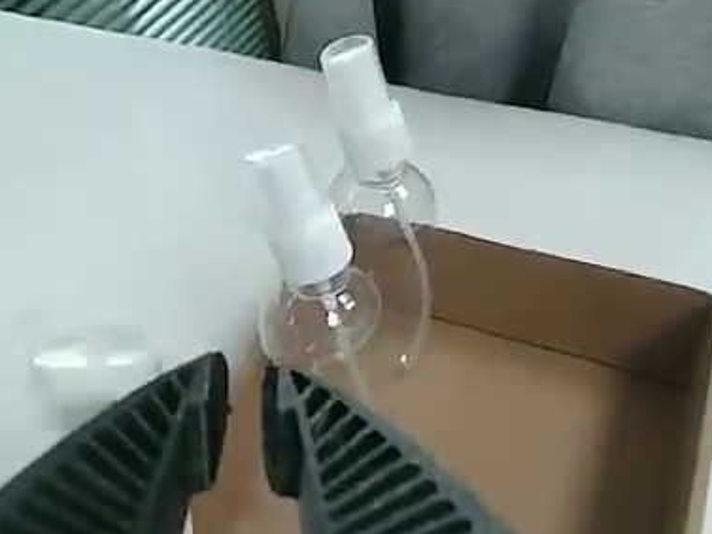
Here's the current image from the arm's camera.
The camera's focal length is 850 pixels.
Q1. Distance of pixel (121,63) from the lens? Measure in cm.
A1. 53.2cm

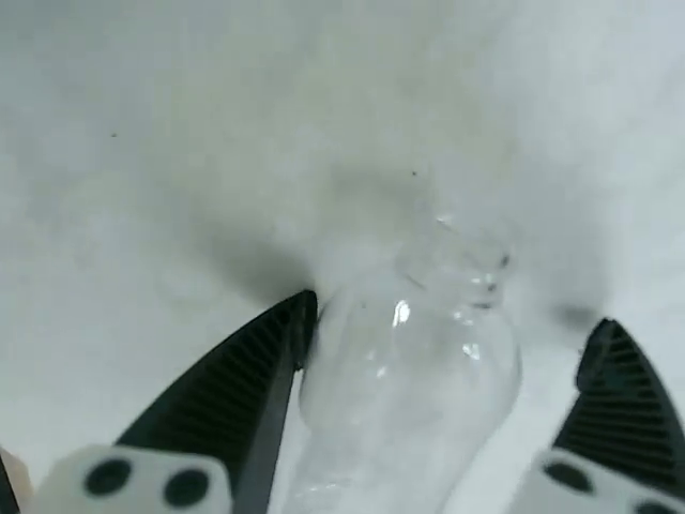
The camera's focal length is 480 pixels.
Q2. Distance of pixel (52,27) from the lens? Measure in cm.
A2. 10.3cm

